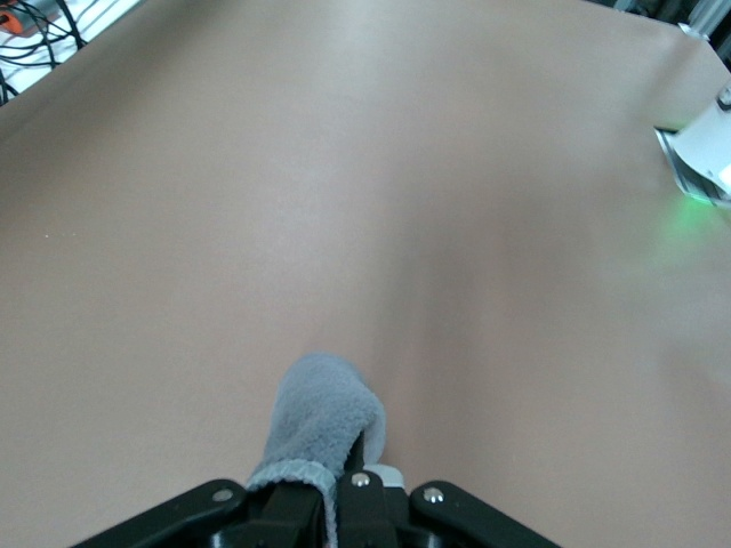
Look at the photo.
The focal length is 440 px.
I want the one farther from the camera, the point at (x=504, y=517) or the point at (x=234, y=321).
The point at (x=234, y=321).

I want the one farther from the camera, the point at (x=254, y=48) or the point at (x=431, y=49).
The point at (x=431, y=49).

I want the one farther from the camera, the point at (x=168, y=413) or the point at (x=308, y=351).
The point at (x=308, y=351).

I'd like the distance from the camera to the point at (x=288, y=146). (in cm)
About 59.0 centimeters.

